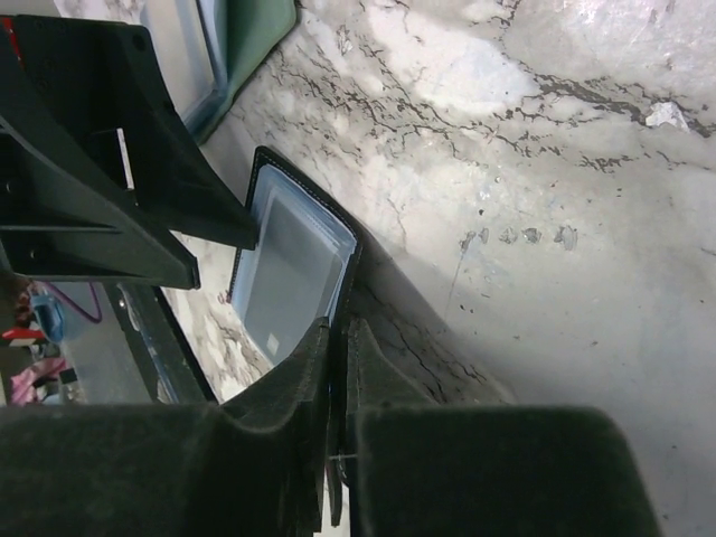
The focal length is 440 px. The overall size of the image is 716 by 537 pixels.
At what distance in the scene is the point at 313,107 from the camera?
200mm

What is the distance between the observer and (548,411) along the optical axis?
33 millimetres

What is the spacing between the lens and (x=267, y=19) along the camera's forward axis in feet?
0.665

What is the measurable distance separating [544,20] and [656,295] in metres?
0.081

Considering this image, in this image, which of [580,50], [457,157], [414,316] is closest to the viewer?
[580,50]

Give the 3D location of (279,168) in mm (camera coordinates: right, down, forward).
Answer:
(-41, -51, 217)

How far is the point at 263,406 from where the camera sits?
0.078 metres

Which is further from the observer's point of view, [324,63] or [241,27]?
[241,27]

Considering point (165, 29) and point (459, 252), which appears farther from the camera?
point (165, 29)

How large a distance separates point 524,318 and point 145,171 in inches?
7.85

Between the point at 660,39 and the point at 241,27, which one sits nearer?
the point at 660,39

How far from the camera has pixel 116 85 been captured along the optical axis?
0.216m

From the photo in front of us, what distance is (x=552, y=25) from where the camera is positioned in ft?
0.395

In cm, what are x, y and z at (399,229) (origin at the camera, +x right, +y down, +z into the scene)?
(1.5, -1.7, 17.4)

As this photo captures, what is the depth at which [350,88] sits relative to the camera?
18.1 cm

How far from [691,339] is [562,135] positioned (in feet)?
0.207

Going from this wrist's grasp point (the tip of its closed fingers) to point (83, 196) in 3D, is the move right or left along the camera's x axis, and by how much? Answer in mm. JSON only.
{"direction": "left", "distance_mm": 107}

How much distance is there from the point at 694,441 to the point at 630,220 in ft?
0.194

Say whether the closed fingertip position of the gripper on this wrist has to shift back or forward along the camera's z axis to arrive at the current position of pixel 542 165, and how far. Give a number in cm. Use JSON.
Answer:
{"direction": "back", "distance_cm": 2.0}

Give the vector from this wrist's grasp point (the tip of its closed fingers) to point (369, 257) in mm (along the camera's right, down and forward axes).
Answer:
(9, -25, 40)

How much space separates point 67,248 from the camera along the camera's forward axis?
0.632 feet

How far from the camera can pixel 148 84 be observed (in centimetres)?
21.6

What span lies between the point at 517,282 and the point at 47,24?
0.721ft

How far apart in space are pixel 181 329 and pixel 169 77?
0.693ft

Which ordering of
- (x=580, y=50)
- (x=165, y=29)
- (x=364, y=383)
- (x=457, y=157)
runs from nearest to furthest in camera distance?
(x=364, y=383)
(x=580, y=50)
(x=457, y=157)
(x=165, y=29)

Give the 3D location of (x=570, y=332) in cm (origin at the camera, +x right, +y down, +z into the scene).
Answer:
(6.2, 1.8, 13.1)

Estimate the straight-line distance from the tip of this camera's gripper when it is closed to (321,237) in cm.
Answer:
5.6
